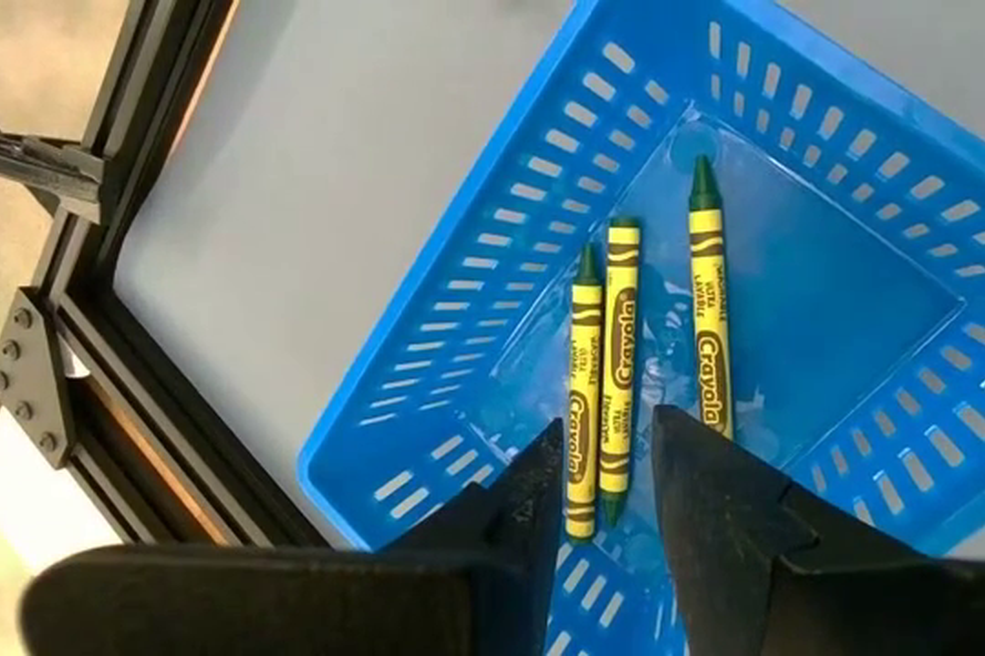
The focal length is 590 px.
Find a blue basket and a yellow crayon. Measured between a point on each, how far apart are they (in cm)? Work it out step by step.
Blue basket: at (923, 266), depth ≈ 14.0 cm
Yellow crayon: at (588, 285), depth ≈ 16.7 cm
Gap in the image plane ≈ 7.8 cm
Depth gap = 16.7 − 14.0 = 2.7 cm
Distance = √(gap in the image plane² + depth gap²) = √(7.8² + 2.7²) = 8.3 cm
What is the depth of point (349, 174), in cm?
20.2
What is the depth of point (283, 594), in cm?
3.5
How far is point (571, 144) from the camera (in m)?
0.136
